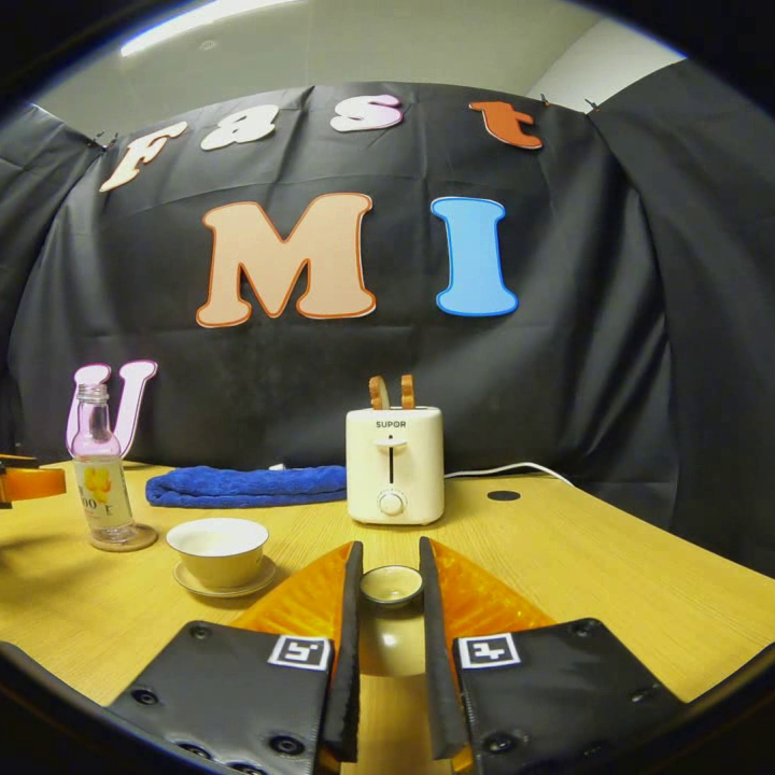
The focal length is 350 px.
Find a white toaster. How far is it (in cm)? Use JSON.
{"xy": [396, 485], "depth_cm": 41.9}
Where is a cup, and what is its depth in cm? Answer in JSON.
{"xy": [219, 545], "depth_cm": 24.7}
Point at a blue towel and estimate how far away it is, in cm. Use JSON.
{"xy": [200, 485], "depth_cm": 48.0}
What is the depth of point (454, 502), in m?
0.527
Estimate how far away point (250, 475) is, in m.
0.552
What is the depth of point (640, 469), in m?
0.572
